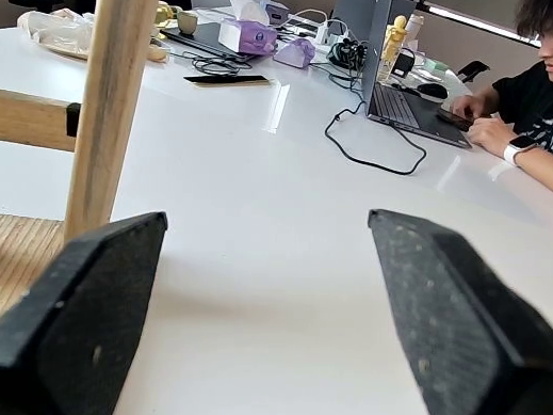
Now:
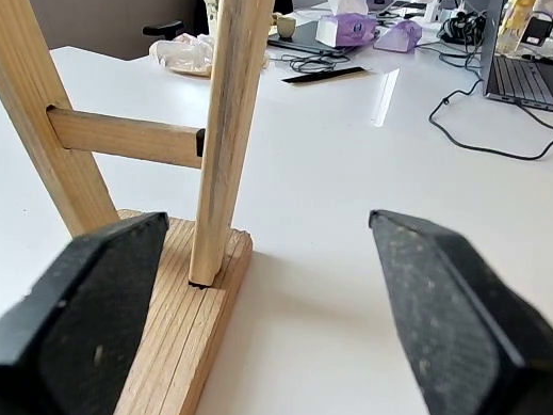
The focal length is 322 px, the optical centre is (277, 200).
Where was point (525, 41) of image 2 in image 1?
[393, 72]
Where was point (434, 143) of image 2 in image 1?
[330, 154]
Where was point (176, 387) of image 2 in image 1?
out of view
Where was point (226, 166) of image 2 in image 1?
moved
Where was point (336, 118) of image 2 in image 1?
[241, 123]
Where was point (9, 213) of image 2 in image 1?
out of view
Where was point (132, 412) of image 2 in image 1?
out of view
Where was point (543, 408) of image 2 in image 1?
on the gripper
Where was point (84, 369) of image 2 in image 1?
on the gripper
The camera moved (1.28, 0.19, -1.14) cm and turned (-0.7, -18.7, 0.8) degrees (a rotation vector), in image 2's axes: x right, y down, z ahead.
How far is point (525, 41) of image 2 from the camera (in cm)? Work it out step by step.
Same point in image 1: (393, 72)
Lens distortion: small
With the camera's turn undone = (393, 72) rotated by (0.7, 18.7, -0.8) degrees = (532, 38)
Parallax in x = 532 - 525 = 7 px, too small to triangulate
Depth by eye: about 80.5 cm
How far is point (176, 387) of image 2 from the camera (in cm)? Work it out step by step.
Same point in image 1: out of view, so can't triangulate
Depth by eye: about 16.5 cm
